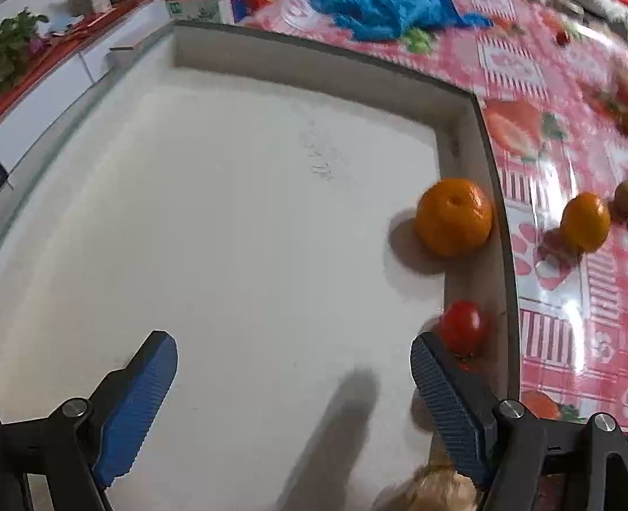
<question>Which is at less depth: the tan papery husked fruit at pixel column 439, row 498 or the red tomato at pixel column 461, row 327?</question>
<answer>The tan papery husked fruit</answer>
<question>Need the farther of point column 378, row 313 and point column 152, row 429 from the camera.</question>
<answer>Point column 378, row 313</answer>
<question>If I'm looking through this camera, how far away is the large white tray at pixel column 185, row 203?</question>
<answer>Around 160 millimeters</answer>
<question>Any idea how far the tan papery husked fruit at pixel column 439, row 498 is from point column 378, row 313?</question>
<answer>Around 81 millimeters</answer>
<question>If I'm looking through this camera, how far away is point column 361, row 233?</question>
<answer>Around 167 millimeters</answer>
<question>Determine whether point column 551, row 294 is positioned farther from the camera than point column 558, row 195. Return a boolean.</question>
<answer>False</answer>
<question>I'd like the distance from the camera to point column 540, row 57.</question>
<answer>Around 309 millimeters</answer>
